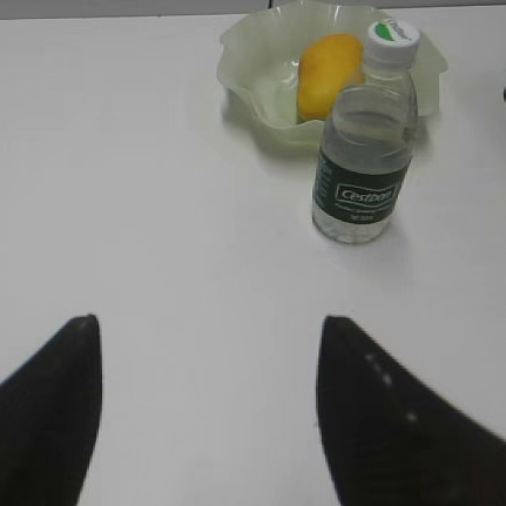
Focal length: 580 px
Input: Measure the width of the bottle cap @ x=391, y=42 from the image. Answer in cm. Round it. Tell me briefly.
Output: The true width of the bottle cap @ x=391, y=42 is 3 centimeters.
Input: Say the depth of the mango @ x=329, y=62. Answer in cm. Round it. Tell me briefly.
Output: Seen from the camera, the mango @ x=329, y=62 lies at a depth of 53 centimeters.
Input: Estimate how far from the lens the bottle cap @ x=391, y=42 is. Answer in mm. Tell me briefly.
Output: In this image, the depth of the bottle cap @ x=391, y=42 is roughly 341 millimeters.
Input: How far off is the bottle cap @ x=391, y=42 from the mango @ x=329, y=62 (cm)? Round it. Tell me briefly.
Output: The distance separating the mango @ x=329, y=62 and the bottle cap @ x=391, y=42 is roughly 20 centimeters.
